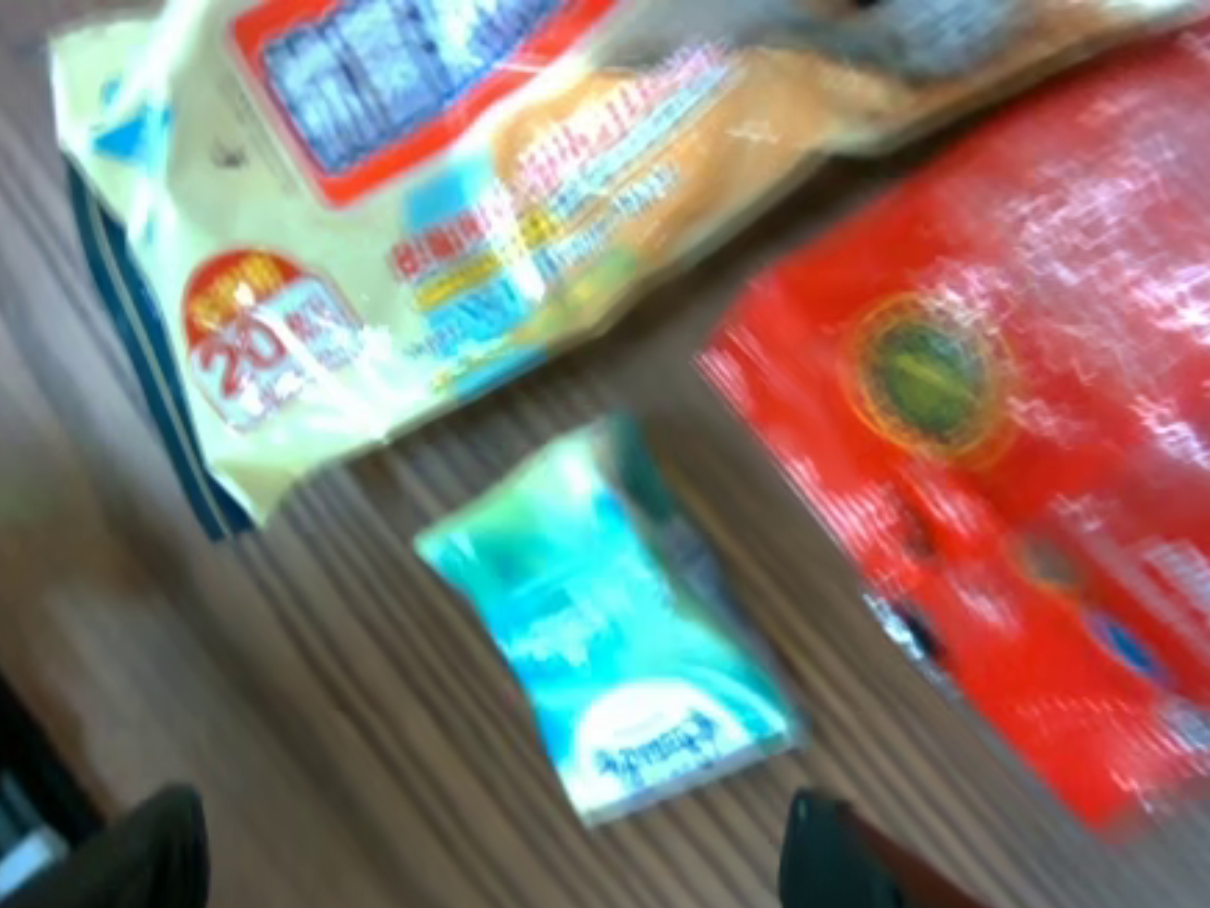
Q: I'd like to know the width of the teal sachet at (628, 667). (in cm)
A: 5.0 centimeters
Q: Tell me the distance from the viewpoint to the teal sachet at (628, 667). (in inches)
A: 7.0 inches
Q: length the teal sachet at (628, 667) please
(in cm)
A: 7.4 centimeters
